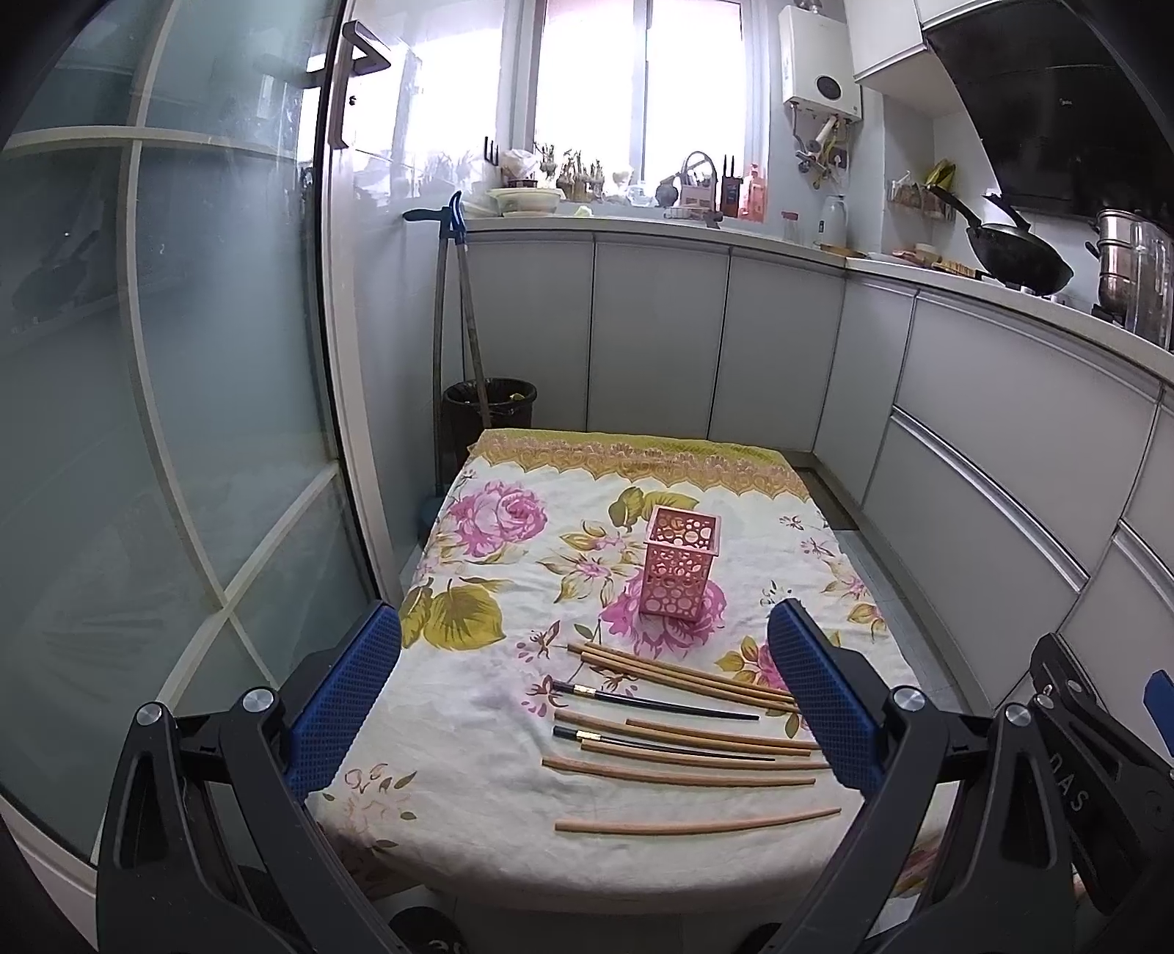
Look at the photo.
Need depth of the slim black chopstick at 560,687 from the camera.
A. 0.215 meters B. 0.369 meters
B.
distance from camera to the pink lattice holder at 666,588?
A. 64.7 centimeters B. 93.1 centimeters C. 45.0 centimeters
C.
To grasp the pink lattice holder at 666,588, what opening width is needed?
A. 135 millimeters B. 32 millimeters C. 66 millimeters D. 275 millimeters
C.
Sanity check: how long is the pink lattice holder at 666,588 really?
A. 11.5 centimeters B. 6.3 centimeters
A.
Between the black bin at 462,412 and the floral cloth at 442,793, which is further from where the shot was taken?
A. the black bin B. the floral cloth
A.
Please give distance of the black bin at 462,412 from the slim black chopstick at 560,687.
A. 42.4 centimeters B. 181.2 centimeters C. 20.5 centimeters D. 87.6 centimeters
D.
